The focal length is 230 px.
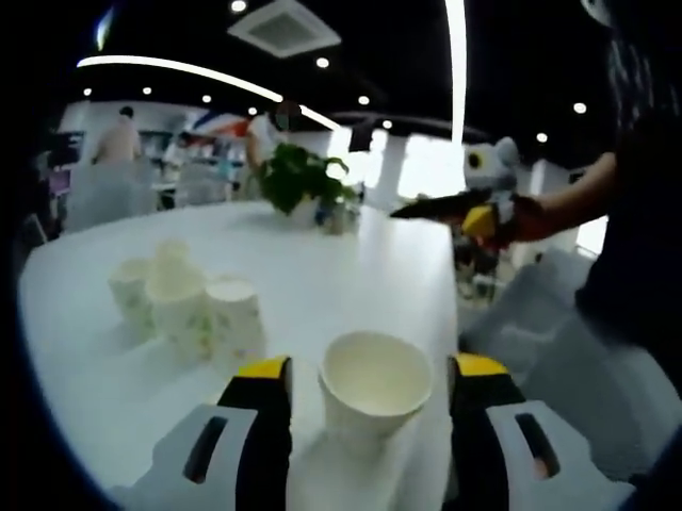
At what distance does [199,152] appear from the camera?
11.882 feet

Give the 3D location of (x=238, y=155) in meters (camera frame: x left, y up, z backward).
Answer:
(3.135, 2.647, -4.588)

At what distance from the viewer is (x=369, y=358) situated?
142 millimetres

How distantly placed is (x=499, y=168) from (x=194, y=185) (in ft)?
9.189

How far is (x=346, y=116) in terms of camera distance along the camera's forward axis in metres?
4.462

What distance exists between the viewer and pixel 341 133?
17.538ft

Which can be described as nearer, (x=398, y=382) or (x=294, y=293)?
(x=398, y=382)

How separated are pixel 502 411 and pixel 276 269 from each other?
44.8 centimetres

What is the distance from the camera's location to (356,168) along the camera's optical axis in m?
5.194

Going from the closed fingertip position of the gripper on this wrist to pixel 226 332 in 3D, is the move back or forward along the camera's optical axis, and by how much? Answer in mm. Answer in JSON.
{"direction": "forward", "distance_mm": 47}

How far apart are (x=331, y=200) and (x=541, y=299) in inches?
27.65

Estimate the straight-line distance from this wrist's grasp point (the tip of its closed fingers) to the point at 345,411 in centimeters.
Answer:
3.8

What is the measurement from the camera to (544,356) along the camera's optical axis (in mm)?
182

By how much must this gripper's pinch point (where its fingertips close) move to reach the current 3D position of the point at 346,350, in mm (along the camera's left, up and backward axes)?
(9, -8, -18)

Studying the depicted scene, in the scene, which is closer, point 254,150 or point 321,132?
point 254,150

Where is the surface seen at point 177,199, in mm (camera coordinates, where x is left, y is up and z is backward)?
(2078, 695, -1823)

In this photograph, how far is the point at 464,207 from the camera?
0.296 m

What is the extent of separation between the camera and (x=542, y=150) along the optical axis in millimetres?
3316

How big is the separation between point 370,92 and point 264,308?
4.632 metres

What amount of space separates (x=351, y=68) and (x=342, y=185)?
11.332ft

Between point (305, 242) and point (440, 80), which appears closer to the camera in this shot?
point (305, 242)

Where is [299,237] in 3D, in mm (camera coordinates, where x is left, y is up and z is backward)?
(199, 75, -689)

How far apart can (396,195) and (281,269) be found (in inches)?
209.08

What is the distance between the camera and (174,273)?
186 millimetres

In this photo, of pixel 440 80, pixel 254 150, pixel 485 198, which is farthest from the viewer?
pixel 440 80

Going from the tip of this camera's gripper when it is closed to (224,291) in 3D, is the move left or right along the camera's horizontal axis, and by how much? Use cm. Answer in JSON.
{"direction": "left", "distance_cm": 12.6}

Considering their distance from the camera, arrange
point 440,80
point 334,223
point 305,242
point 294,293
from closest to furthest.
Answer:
point 294,293 → point 305,242 → point 334,223 → point 440,80
